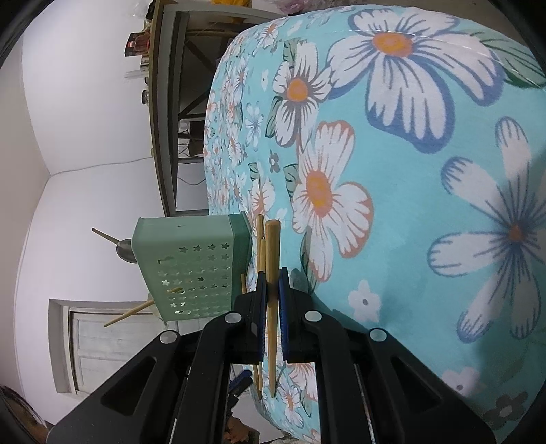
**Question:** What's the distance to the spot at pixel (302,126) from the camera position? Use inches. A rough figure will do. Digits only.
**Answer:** 4

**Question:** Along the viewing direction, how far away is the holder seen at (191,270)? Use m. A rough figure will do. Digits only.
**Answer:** 0.25

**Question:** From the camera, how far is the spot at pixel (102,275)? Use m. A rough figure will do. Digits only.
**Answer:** 1.30

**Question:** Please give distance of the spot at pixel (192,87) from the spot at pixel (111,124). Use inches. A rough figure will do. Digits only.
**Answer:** 43

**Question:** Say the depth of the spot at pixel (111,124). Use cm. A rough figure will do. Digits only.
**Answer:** 157

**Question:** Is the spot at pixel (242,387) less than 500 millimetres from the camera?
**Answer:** yes

